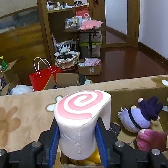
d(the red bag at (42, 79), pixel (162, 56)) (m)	1.69
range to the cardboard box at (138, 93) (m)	0.24
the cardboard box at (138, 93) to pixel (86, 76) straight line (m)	1.03
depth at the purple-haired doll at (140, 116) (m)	0.23
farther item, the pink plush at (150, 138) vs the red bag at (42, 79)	red bag
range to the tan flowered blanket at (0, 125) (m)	0.30
